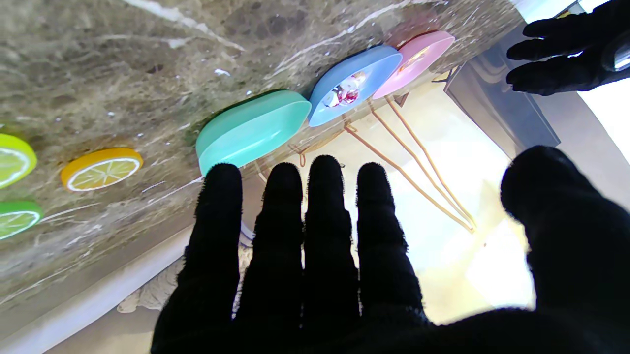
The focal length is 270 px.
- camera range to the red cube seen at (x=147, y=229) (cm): red cube not found
